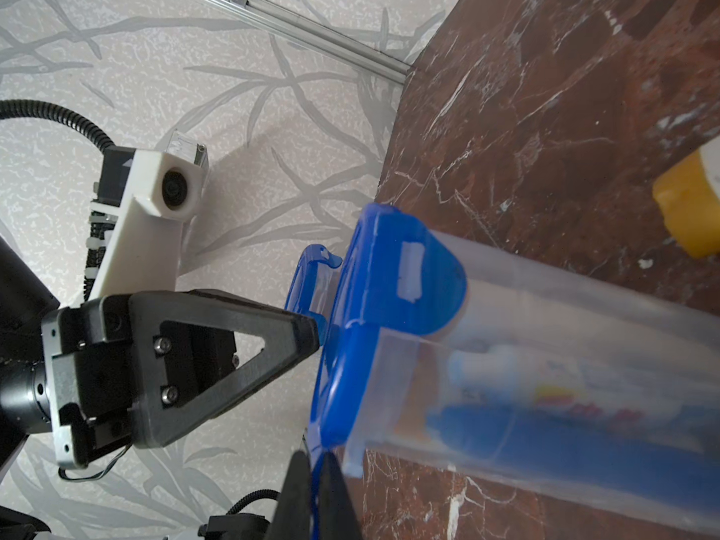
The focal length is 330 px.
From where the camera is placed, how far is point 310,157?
27.55 inches

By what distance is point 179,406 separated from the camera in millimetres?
141

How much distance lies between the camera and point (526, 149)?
30.1 centimetres

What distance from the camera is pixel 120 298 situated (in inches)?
5.44

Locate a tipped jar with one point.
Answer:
(594, 304)

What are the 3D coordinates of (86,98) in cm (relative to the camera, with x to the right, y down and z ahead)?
(-51.7, -30.3, 56.5)

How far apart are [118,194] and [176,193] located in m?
0.028

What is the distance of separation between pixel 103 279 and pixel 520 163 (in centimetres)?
31.2

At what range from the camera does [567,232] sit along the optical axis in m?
0.240

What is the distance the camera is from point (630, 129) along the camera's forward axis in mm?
223

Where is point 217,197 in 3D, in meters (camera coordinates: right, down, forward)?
(-0.288, -0.134, 0.637)

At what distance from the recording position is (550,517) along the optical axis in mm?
195

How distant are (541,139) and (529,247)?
0.281 feet

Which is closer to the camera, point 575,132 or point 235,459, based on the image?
point 575,132

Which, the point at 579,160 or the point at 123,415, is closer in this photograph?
the point at 123,415

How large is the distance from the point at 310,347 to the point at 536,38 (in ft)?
1.133

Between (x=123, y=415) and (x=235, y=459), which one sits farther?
(x=235, y=459)

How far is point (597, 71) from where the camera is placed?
10.15 inches
